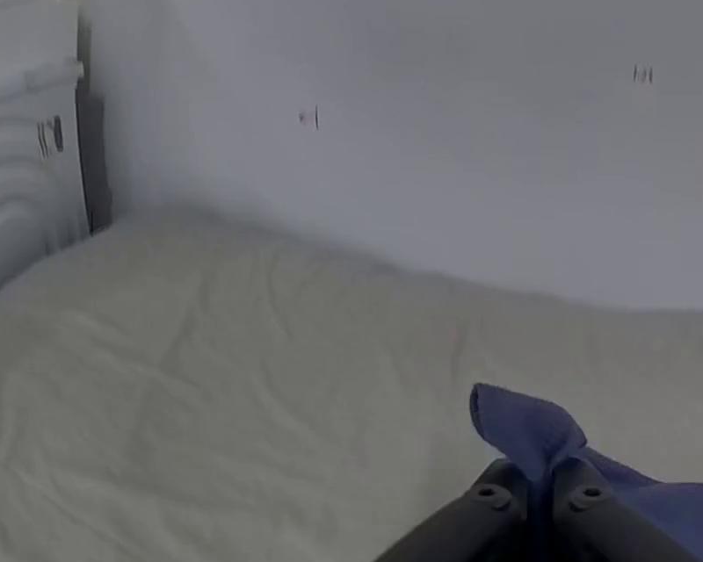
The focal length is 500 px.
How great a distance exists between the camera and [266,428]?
726 mm

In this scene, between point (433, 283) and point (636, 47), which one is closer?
point (636, 47)

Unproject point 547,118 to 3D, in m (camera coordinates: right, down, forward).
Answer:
(0.353, -0.306, 0.843)

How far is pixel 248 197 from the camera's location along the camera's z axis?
1177mm

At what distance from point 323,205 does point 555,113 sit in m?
0.53

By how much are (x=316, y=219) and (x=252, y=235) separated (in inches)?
7.60

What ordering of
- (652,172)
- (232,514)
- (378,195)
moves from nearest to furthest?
(232,514) < (652,172) < (378,195)

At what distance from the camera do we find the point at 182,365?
0.85 meters

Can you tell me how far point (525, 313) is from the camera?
101.3 cm

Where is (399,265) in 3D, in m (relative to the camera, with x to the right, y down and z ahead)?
(0.104, -0.033, 1.097)

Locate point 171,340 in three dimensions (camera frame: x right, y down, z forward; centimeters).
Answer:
(-34.0, 10.9, 91.5)

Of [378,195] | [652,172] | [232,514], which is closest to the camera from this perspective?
[232,514]

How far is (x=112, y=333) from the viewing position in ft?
3.00

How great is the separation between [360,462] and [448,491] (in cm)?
12.7

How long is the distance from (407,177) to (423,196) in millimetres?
51

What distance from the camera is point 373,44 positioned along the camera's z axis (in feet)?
3.02

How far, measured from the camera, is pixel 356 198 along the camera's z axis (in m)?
1.07

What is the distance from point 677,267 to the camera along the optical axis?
84.9cm

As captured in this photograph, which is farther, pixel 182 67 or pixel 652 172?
pixel 182 67

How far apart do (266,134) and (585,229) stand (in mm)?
717

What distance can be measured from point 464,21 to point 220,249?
2.565 ft

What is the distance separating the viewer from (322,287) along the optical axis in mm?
1125
